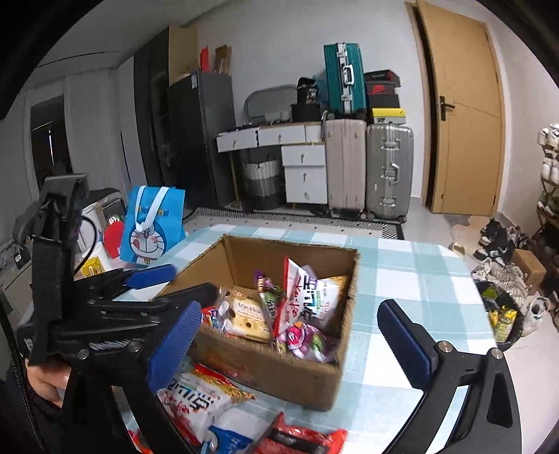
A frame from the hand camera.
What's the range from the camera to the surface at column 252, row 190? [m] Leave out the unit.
1.870
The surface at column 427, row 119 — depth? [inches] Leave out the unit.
54.7
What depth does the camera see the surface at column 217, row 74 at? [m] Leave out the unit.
1.576
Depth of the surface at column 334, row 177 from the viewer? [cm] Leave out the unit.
154.0
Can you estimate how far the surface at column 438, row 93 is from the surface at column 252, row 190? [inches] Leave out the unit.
74.4
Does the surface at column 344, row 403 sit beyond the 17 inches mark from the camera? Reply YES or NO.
NO
